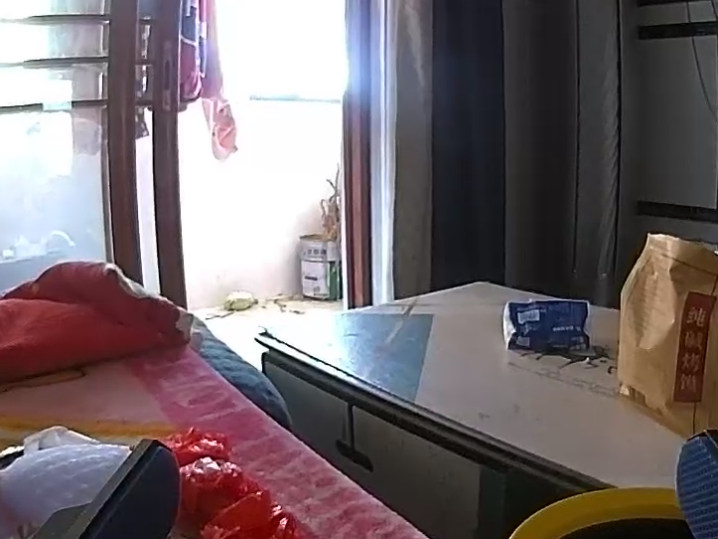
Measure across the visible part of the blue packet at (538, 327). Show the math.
Real size ≈ 15.0 cm
Edges: (505, 327), (586, 327)
Size in pixels = 586 - 505 = 81 px
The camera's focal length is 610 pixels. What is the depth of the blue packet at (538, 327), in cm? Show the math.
Depth = focal length · real size / size in pixels = 610 · 15.0 / 81 = 113.0 cm
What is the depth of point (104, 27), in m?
1.523
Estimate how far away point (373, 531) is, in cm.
34.9
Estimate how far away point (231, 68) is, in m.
2.389
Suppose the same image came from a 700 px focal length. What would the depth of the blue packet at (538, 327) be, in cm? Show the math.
Depth = focal length · real size / size in pixels = 700 · 15.0 / 81 = 129.6 cm
